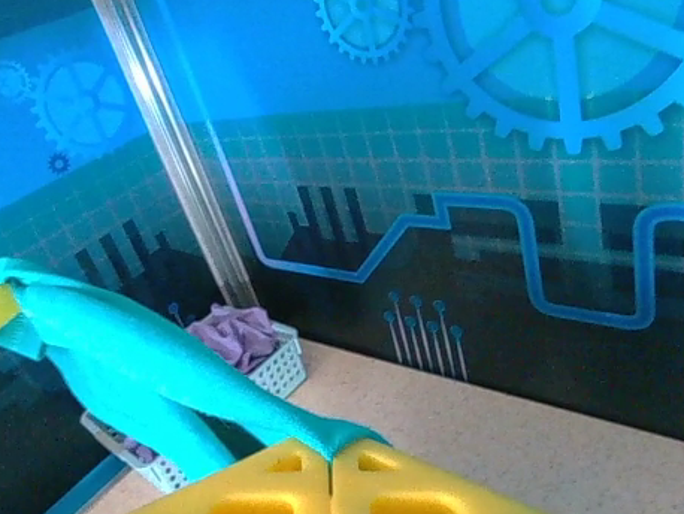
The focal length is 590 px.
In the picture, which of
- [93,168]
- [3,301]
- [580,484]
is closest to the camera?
[3,301]

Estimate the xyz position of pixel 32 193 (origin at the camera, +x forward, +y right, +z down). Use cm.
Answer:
(78.0, -42.3, -8.7)

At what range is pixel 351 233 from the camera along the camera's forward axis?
81.5 centimetres

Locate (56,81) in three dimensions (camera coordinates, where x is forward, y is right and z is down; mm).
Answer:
(785, -395, -242)

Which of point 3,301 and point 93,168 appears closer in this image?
point 3,301

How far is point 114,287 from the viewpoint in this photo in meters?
0.889

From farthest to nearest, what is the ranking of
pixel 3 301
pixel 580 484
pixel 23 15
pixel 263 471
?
1. pixel 23 15
2. pixel 580 484
3. pixel 3 301
4. pixel 263 471

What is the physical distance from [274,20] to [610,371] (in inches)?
22.30

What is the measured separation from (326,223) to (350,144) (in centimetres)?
14.7

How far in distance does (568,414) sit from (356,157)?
413mm

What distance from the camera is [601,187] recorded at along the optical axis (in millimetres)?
565

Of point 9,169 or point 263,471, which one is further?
point 9,169

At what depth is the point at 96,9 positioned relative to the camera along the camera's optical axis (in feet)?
2.664

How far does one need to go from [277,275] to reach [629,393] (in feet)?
1.802

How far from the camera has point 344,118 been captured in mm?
712

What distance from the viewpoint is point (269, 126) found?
0.800m

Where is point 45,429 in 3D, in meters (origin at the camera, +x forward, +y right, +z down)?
(0.828, -0.428, 0.249)

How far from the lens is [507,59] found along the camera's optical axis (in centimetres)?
55.2

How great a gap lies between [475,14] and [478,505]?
0.553 metres

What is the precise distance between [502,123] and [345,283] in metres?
0.375

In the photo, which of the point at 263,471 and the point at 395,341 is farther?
the point at 395,341

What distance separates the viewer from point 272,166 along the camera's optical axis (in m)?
0.841

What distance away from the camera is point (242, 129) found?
0.836m
